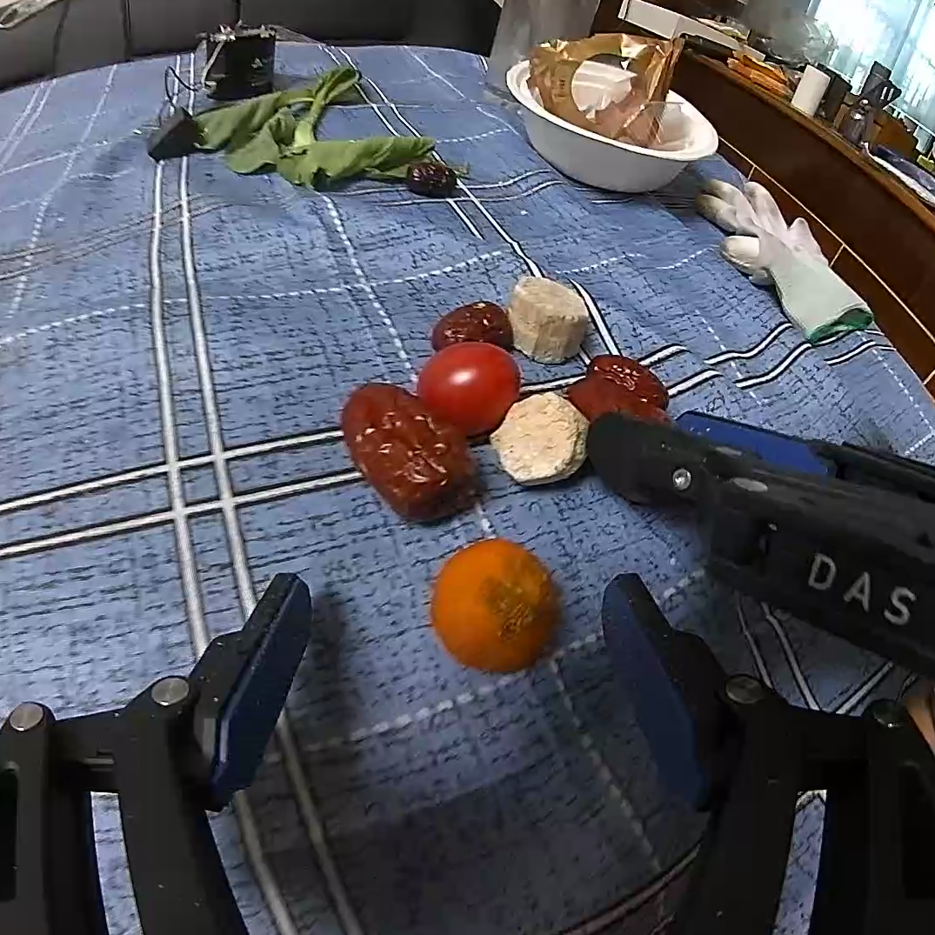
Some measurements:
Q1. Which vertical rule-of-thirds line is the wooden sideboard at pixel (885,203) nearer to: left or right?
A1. right

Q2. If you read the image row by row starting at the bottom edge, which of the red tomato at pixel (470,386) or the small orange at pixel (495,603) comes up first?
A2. the small orange

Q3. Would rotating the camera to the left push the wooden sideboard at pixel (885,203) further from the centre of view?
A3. yes

